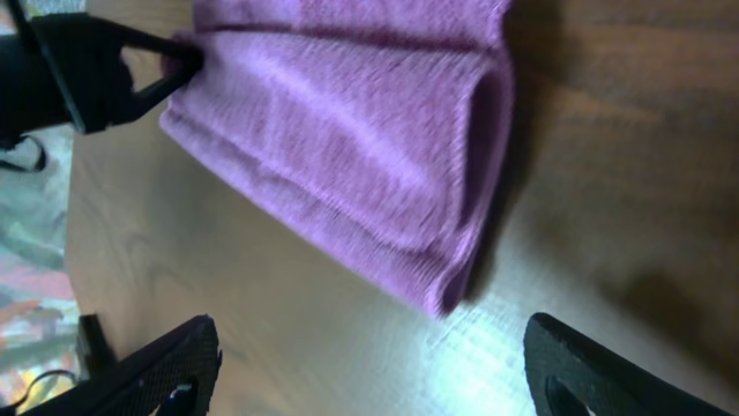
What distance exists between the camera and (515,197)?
12.5 cm

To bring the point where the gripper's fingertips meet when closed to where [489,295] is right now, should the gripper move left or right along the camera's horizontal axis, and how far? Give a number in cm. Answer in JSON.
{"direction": "right", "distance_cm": 4.3}

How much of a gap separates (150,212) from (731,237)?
1.444ft

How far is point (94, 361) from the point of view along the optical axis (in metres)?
0.489

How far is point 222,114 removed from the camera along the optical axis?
26.2 centimetres

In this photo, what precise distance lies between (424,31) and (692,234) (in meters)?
0.113

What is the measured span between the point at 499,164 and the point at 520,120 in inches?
0.63

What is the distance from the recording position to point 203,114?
282mm

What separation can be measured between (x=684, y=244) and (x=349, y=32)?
15.7 centimetres

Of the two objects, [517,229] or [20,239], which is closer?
[517,229]

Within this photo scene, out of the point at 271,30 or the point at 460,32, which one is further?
the point at 271,30

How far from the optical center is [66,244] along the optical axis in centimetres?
80.8

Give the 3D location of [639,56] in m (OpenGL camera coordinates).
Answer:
(0.075, 0.041, -0.102)

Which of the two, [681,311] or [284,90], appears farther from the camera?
[284,90]

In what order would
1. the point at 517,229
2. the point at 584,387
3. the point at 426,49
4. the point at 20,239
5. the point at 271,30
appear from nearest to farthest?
the point at 584,387, the point at 517,229, the point at 426,49, the point at 271,30, the point at 20,239

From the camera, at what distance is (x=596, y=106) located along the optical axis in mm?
109

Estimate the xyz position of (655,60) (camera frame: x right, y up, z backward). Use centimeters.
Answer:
(7.8, 3.9, -9.9)

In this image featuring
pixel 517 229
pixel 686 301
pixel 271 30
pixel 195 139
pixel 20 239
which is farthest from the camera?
pixel 20 239

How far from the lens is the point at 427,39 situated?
0.490ft

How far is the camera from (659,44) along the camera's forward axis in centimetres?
9.9

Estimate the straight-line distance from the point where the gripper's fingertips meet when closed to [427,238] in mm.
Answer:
57

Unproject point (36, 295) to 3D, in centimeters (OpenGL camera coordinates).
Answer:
(-93.1, -25.1, -104.7)

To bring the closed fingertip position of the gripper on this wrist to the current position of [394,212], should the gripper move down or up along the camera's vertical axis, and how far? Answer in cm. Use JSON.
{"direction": "up", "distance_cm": 3.3}

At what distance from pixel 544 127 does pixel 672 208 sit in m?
0.041

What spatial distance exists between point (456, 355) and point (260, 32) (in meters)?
0.207

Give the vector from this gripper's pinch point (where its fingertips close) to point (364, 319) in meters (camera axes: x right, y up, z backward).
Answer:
(-0.001, -0.017, -0.077)

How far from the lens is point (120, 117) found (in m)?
0.247
